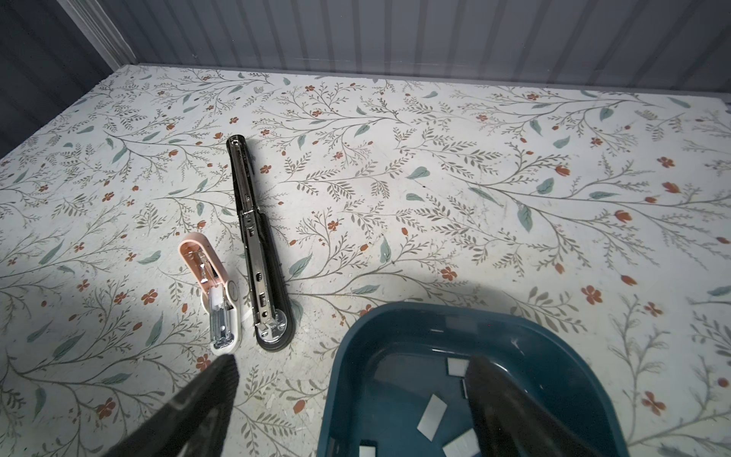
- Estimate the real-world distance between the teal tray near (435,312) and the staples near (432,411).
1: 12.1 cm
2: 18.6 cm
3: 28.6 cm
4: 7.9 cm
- 4
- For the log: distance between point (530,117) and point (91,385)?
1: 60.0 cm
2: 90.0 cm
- 1
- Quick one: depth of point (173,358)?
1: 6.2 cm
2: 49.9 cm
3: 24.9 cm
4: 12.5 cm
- 3
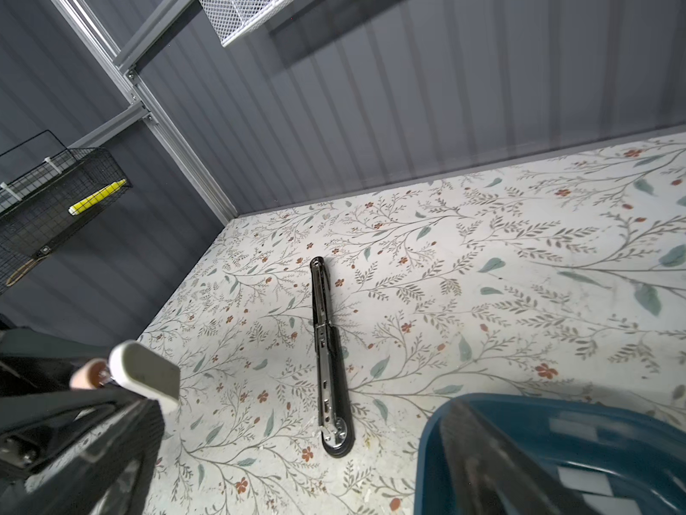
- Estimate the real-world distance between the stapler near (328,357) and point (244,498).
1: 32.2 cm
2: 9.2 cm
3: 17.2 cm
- 3
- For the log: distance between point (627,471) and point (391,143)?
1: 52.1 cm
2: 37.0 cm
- 1
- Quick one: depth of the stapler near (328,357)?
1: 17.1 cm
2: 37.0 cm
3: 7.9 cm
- 2
